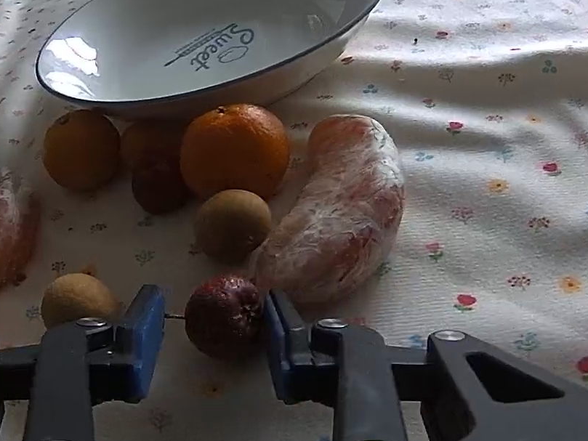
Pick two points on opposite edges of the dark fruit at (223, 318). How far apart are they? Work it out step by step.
Physical size: about 2.7 cm
Edge pixels: (223, 275), (223, 360)
Size in the image = 360 - 275 = 85 px
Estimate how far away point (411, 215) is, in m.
0.186
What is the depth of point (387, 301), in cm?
16.3
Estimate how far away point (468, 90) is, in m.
0.225
